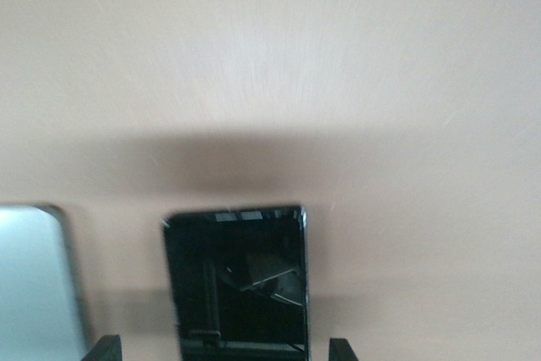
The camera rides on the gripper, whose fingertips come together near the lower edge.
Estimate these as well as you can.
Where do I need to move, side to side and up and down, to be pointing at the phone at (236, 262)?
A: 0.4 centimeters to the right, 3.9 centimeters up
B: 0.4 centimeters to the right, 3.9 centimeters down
A: 0.4 centimeters to the right, 3.9 centimeters up

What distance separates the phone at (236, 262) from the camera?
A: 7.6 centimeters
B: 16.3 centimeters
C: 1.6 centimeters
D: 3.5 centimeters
B: 16.3 centimeters

